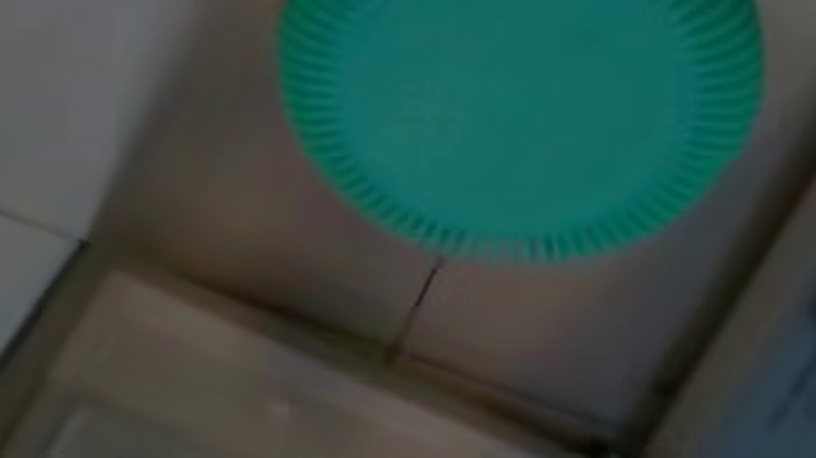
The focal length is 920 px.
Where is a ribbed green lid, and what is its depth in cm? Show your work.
Location: (519, 58)
Endpoints: (282, 24), (757, 24)
Size in the image = 757 - 282 = 475 px
Physical size ~ 3.4 cm
Distance = focal length * physical size / size in the image = 920 * 3.4 / 475 = 6.6 cm
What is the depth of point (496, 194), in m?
0.071
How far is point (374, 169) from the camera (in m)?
0.071
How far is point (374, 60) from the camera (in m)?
0.065
